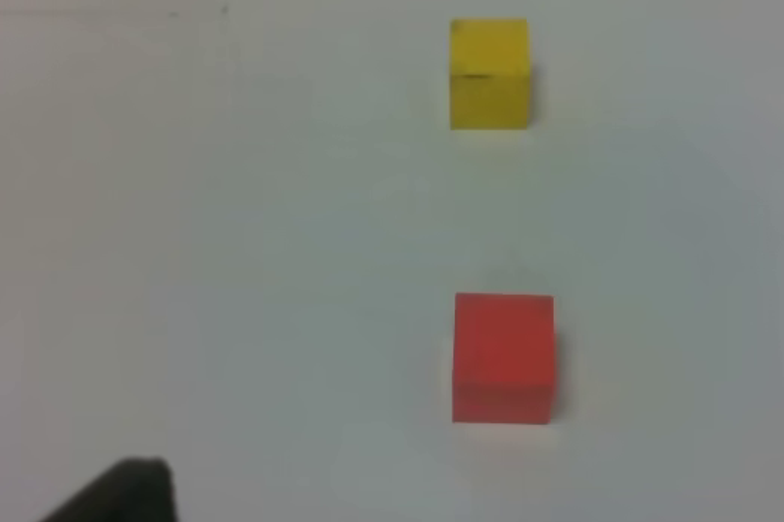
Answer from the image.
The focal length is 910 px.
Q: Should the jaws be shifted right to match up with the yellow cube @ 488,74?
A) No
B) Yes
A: B
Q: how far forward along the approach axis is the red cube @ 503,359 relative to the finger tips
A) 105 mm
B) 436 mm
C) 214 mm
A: C
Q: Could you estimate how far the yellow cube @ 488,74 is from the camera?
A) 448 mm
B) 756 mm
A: A
